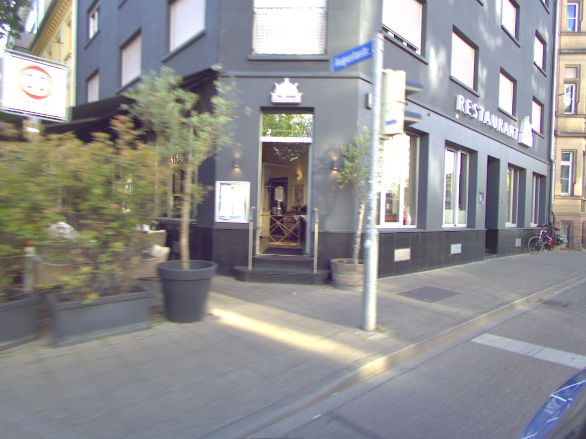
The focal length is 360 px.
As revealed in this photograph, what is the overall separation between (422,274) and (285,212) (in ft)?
17.5

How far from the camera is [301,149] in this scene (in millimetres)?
9456

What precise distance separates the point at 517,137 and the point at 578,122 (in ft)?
23.1

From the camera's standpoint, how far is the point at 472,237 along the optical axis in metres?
11.0

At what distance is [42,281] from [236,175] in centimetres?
379

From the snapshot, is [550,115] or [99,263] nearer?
[99,263]

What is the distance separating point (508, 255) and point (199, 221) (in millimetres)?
11471

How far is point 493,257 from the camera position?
12.6m

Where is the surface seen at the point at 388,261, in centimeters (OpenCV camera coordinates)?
(205, 88, 801)

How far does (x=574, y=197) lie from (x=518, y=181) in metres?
5.25

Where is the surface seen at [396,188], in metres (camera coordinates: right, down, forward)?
(2.77, -0.81, 10.02)

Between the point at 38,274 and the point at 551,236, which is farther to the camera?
the point at 551,236

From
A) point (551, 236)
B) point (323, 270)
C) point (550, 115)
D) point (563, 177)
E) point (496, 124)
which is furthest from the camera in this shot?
point (563, 177)

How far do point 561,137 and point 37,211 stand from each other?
21980 millimetres

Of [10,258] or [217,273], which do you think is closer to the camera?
[10,258]

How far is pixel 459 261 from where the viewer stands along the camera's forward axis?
1087cm

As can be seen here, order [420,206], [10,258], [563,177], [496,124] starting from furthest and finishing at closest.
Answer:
[563,177] → [496,124] → [420,206] → [10,258]

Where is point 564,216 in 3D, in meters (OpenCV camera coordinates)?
(13.13, -0.16, 18.49)

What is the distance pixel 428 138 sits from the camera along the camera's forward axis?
9342mm

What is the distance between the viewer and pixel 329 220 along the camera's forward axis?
7.19m

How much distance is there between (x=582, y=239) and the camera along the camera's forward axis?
18564 mm

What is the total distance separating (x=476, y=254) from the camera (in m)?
11.4

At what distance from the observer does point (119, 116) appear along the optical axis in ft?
12.2
